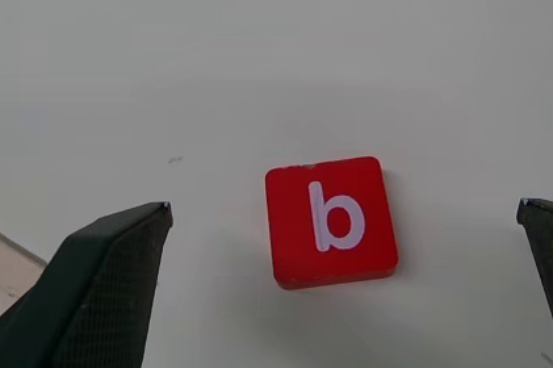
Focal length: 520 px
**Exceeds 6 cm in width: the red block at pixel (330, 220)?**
no

